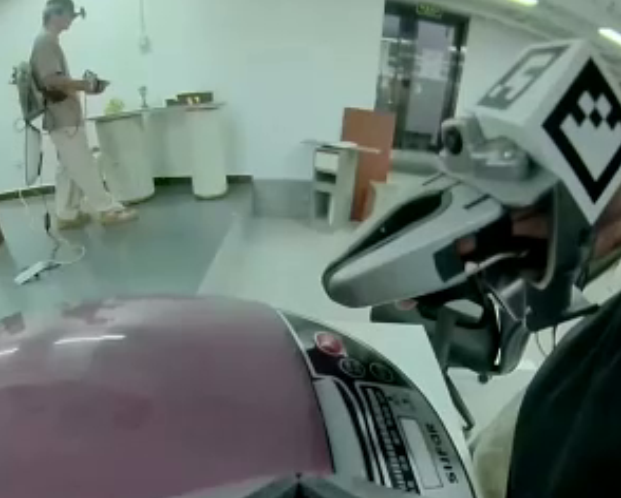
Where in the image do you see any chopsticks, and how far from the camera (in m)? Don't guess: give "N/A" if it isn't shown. N/A
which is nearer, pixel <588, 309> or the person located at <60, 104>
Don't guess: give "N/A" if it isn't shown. Going with pixel <588, 309>.
